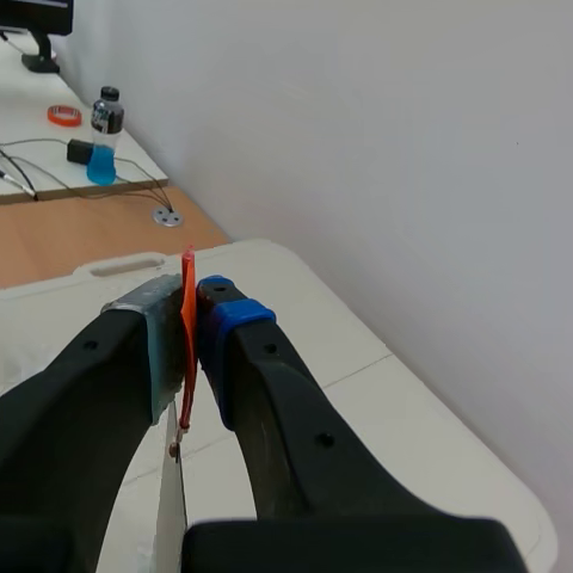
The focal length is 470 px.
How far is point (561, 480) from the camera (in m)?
0.64
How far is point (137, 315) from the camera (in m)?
0.10
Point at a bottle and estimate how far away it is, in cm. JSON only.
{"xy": [106, 122], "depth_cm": 101.9}
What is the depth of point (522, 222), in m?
0.61
